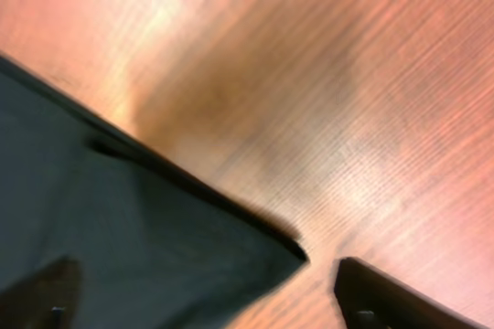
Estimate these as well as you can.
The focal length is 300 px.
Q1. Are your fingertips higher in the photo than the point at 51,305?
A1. Yes.

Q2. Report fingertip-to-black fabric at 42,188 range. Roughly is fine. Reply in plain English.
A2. The separation between the fingertips and the black fabric at 42,188 measures 135 mm.

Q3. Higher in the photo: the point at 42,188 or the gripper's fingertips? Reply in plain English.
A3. In the photo, the point at 42,188 appears higher than the gripper's fingertips.

